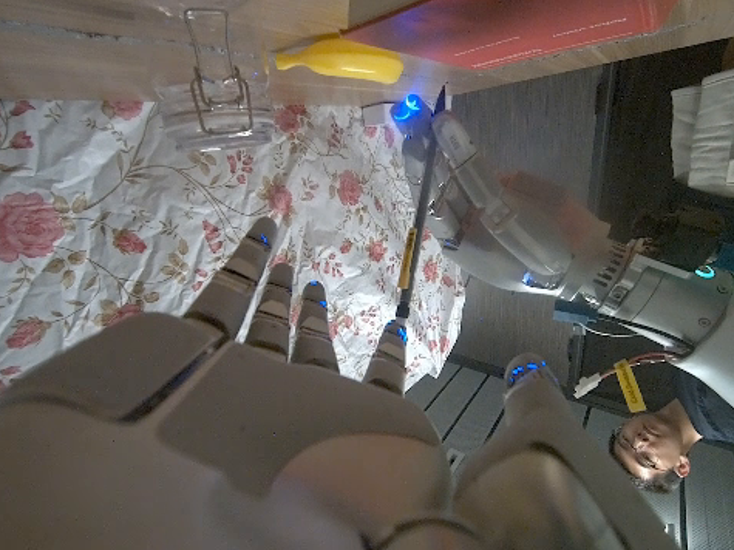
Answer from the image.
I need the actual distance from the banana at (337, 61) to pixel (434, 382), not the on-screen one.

220.9 cm.

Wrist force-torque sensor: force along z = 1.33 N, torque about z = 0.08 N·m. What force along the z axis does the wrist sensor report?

1.33 N

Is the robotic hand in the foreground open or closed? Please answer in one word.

Open

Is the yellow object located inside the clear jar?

No, the yellow object is outside the clear jar.

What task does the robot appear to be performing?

The robot appears to be handling a long, thin, dark tool with its hands at a table.

